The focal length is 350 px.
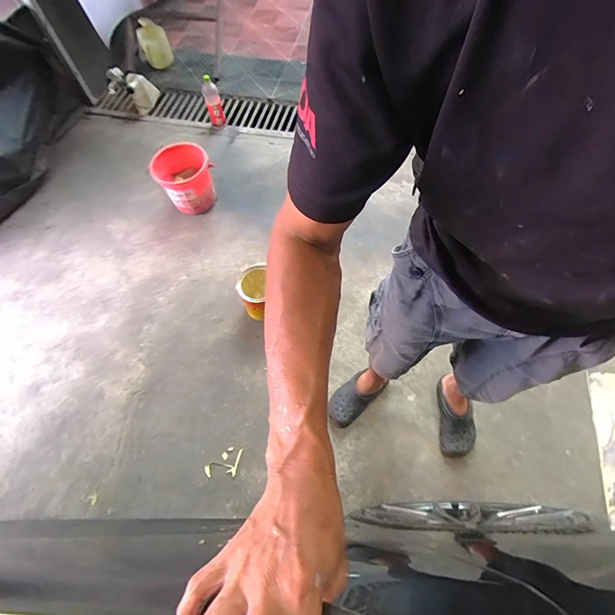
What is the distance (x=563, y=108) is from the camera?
199 millimetres

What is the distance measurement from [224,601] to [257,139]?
6.985ft

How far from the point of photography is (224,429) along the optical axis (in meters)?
1.221

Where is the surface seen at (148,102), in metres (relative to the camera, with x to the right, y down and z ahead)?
(-1.019, -1.317, 2.264)

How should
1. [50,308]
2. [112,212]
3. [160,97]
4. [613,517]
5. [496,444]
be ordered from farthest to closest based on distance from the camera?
[160,97] > [112,212] > [50,308] > [496,444] > [613,517]

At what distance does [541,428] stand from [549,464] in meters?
0.110

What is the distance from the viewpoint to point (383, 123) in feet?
0.802

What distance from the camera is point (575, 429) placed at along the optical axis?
1181 mm

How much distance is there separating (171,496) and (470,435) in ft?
3.245

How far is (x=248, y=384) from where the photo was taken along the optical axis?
1259 millimetres

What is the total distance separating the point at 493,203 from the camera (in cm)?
28.5

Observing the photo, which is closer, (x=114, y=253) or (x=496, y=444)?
(x=496, y=444)

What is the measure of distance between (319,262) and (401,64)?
17.8 centimetres

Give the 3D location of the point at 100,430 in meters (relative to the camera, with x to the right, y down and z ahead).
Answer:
(-0.732, 0.436, 1.250)

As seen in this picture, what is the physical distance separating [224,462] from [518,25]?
49.46 inches

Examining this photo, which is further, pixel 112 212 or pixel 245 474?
pixel 112 212

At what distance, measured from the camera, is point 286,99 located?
2.176 metres

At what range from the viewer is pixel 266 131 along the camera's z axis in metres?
2.044

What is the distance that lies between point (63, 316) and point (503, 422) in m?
1.718

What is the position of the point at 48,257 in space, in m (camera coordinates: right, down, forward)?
(-1.167, -0.225, 1.593)

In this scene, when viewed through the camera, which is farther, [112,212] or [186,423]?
[112,212]

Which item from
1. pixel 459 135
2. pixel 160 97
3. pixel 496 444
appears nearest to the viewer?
pixel 459 135

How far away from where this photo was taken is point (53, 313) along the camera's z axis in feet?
4.819
